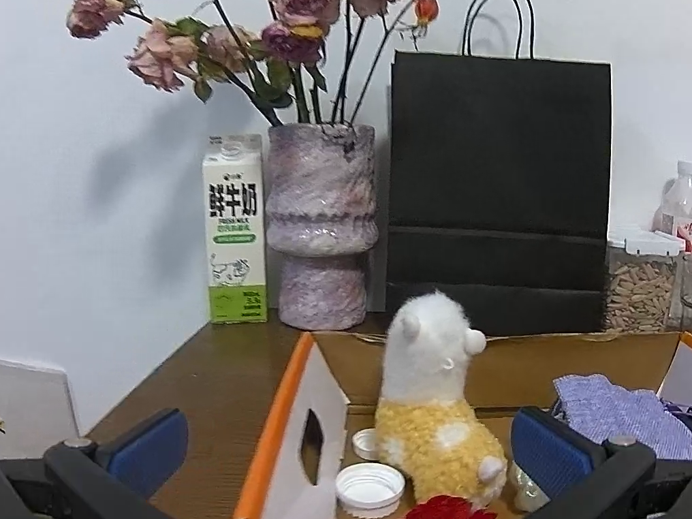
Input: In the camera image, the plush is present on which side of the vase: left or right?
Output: Right
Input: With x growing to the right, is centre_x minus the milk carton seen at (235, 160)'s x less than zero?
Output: No
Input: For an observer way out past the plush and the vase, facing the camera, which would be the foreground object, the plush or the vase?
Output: The vase
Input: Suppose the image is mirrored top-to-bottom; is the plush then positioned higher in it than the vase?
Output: Yes
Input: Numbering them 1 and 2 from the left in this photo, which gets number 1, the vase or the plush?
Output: The vase
